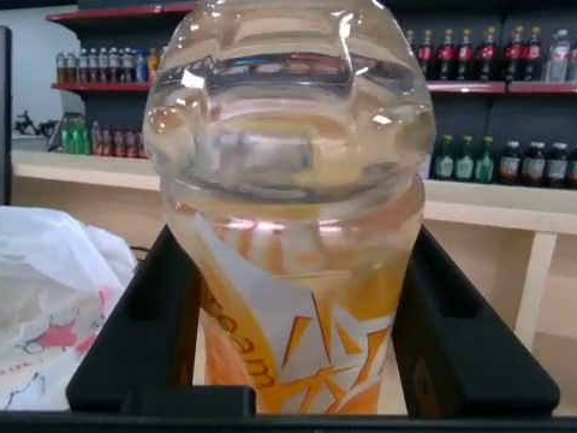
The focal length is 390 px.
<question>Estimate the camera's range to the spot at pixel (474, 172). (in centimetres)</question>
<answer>168.1 cm or so.</answer>
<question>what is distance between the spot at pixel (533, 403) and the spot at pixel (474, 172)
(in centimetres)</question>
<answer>Best guess: 178.2 cm.</answer>
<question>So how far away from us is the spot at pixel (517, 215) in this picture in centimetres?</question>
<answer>About 39.1 cm from the camera.</answer>
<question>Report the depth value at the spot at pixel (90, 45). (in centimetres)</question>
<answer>Approximately 198.8 cm.</answer>
